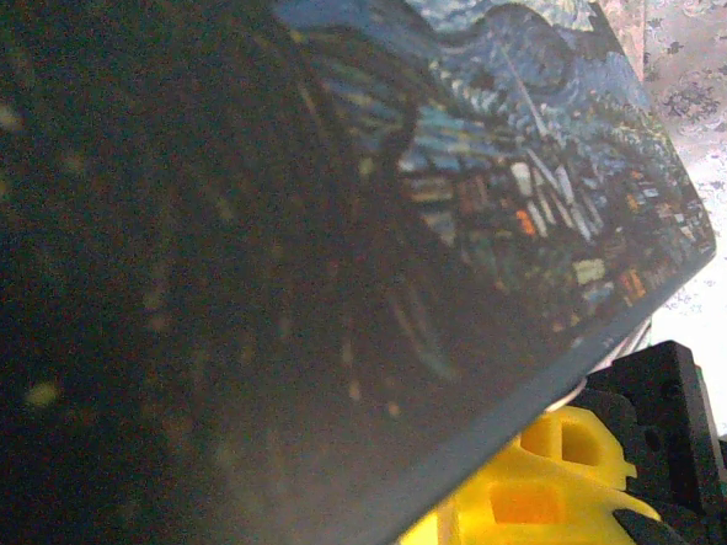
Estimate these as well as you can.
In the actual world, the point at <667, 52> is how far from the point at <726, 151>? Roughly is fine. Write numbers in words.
Twelve centimetres.
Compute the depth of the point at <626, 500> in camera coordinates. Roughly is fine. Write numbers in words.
Six centimetres.
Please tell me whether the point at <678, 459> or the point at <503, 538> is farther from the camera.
The point at <678, 459>.
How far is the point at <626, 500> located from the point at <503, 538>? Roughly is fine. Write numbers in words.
Two centimetres.
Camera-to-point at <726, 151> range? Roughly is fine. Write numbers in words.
Forty-nine centimetres.
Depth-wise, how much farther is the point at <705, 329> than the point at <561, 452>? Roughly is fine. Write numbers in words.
Forty-four centimetres.
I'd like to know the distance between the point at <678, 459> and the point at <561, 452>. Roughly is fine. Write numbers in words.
Three centimetres.
